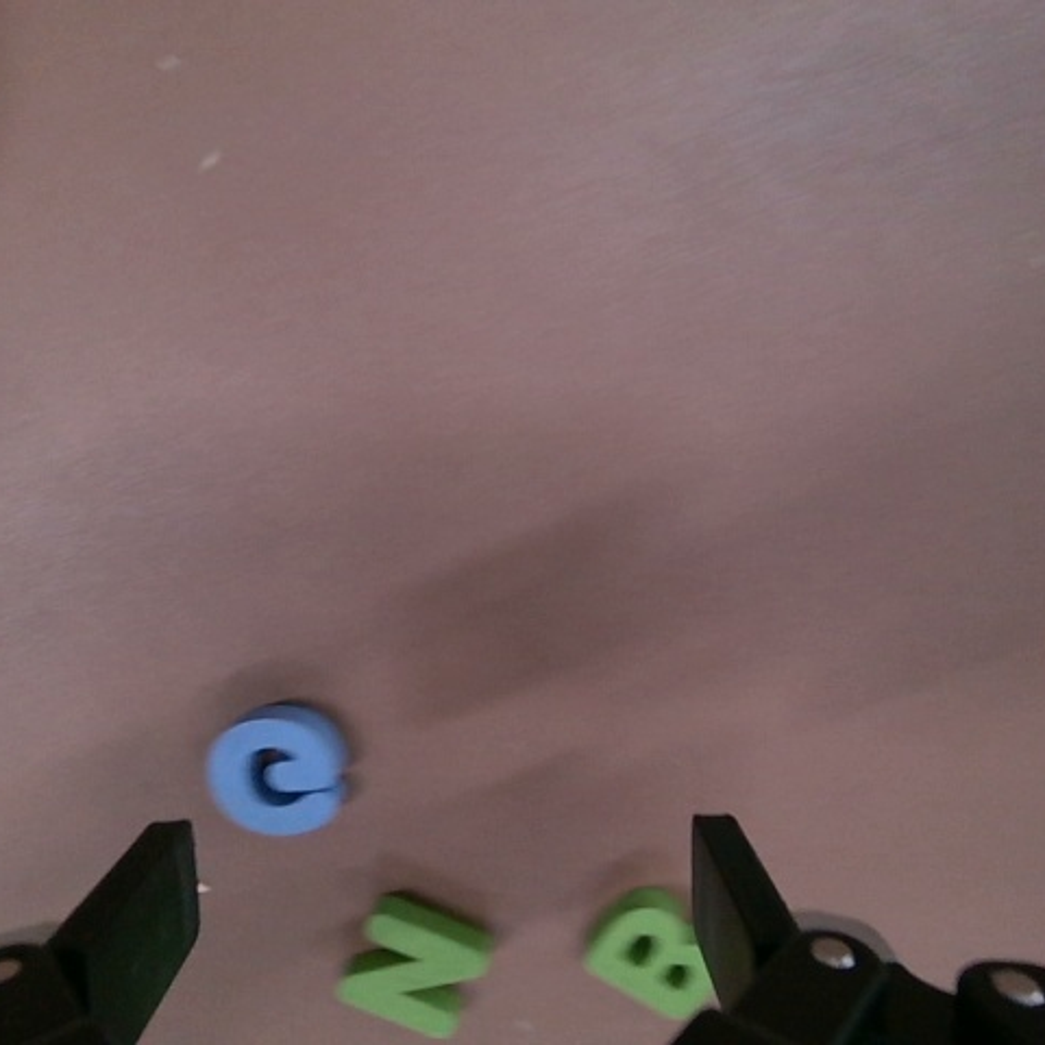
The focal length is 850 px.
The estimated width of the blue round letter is 0.033 meters.
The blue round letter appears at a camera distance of 0.200 meters.
